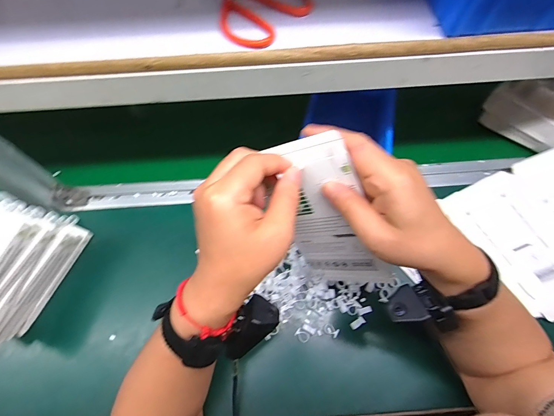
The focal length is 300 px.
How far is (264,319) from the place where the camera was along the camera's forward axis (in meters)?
0.273

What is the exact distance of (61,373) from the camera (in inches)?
16.26

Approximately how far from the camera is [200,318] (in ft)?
0.746

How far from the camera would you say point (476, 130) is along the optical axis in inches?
21.45

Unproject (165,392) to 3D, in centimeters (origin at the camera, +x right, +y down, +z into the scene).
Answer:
(-9.8, 16.1, 25.9)

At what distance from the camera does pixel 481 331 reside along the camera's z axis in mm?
274

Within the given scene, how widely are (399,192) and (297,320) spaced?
0.843ft

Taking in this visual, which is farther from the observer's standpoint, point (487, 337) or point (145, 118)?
point (145, 118)

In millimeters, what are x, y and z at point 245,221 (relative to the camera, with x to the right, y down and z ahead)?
(-22, 9, 206)

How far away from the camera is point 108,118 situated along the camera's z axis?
0.570m

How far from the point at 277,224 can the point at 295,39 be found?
0.935 feet

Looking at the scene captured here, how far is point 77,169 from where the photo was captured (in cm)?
55.8

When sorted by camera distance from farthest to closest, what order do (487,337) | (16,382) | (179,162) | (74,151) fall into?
1. (179,162)
2. (74,151)
3. (16,382)
4. (487,337)

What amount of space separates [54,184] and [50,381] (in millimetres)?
276

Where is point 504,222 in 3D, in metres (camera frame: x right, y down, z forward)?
(0.313, 0.019, 0.426)

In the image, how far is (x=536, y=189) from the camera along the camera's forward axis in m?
0.437

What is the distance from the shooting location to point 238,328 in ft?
0.902

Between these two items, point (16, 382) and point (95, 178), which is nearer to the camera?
point (16, 382)

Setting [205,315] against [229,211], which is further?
[205,315]

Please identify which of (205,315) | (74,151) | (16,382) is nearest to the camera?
(205,315)

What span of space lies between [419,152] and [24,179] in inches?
26.72

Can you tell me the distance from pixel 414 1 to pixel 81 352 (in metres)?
0.639

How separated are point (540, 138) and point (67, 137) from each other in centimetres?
78.8
